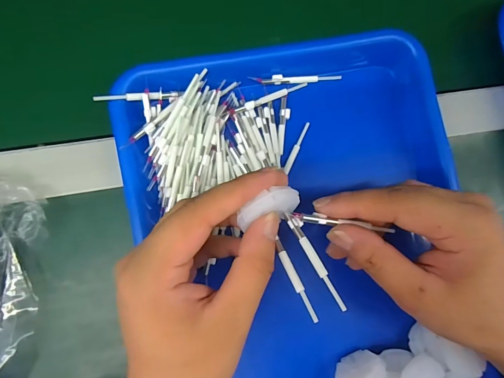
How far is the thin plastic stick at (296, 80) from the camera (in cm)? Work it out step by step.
Edges: (251, 78), (341, 78)
Real size ≈ 7.5 cm
Size in pixels = 341 − 251 = 90 px
Focal length ≈ 340 px
Depth = focal length × real size ÷ size in pixels = 340 × 7.5 ÷ 90 = 28.3 cm
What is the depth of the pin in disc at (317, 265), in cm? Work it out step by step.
Edges: (289, 214), (346, 310)
Real size ≈ 6.3 cm
Size in pixels = √((346 − 289)² + (310 − 214)²) = 112 px
Depth = focal length × real size ÷ size in pixels = 340 × 6.3 ÷ 112 = 19.1 cm
